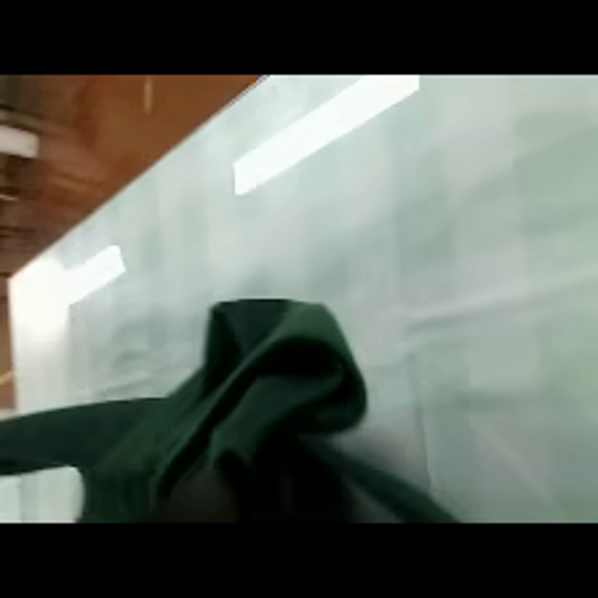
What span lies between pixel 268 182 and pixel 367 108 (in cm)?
10.0

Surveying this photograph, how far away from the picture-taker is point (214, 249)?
50.9 cm

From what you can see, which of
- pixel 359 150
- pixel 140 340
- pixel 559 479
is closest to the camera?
pixel 559 479

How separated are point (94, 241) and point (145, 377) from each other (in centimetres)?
20.1

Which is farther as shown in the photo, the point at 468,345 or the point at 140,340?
the point at 140,340

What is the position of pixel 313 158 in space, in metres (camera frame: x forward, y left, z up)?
(0.418, -0.037, 0.119)

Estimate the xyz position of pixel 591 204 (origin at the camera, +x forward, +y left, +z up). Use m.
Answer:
(0.276, -0.149, 0.057)

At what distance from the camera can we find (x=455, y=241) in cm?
32.9

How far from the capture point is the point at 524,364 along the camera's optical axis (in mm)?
297

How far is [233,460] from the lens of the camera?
170 millimetres

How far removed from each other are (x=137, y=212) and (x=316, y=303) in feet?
0.93

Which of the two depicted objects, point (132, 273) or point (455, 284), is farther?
point (132, 273)

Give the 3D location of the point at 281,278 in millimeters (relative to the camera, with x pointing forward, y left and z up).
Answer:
(441, -16, 38)

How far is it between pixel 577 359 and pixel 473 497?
8.9cm

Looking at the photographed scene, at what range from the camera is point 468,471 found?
0.32 m

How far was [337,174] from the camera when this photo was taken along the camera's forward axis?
15.74 inches

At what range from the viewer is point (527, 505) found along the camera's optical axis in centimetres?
29.3

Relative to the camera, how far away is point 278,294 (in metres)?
0.44

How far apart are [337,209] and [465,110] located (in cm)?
10.0

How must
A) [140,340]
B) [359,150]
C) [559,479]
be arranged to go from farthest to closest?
[140,340] → [359,150] → [559,479]

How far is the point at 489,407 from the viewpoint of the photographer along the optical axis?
1.019 ft

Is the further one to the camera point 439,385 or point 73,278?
point 73,278

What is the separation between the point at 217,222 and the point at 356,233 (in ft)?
0.52
